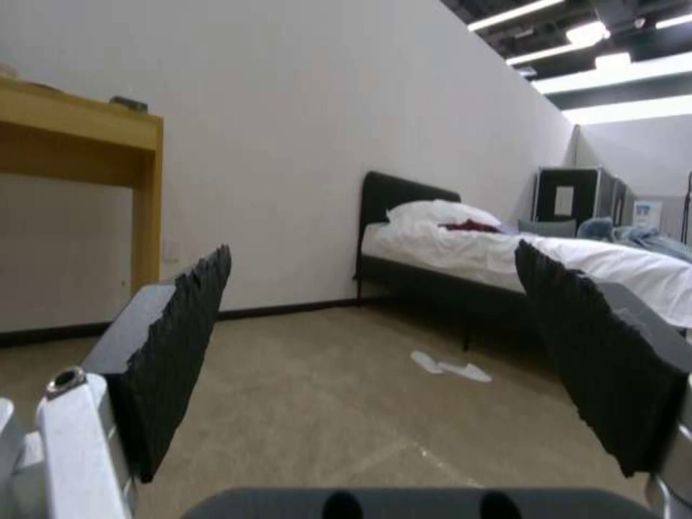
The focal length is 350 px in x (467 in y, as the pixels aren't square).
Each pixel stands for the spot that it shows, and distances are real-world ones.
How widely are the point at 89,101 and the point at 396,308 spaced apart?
220.5cm

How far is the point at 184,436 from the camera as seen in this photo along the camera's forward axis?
3.486ft

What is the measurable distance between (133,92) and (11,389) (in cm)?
107.6

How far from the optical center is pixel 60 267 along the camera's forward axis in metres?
1.585

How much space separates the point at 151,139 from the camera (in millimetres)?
1414

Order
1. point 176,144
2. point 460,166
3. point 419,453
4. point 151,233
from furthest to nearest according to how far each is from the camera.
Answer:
point 460,166 > point 176,144 > point 151,233 > point 419,453

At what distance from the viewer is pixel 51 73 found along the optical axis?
150.0 centimetres

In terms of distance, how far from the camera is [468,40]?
344.5 cm

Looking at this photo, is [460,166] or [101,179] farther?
[460,166]

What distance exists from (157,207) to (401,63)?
85.54 inches

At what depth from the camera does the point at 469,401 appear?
1.494 metres

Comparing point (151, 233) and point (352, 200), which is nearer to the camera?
point (151, 233)

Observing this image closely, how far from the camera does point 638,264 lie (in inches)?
59.10

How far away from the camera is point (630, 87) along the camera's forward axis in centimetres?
647.6

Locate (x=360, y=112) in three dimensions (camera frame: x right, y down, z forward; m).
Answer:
(0.092, -0.844, 2.645)

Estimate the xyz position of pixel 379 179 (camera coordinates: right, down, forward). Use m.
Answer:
(0.252, -0.486, 2.794)

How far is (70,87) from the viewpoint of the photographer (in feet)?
5.062

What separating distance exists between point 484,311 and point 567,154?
4.572m

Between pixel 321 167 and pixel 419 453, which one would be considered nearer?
pixel 419 453

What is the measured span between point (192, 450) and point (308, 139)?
5.663ft

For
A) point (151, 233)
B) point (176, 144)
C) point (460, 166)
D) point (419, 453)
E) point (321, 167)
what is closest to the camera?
point (419, 453)

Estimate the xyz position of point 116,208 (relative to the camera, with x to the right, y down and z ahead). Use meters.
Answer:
(-1.139, -0.196, 1.719)

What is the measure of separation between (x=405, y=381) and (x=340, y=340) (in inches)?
20.74
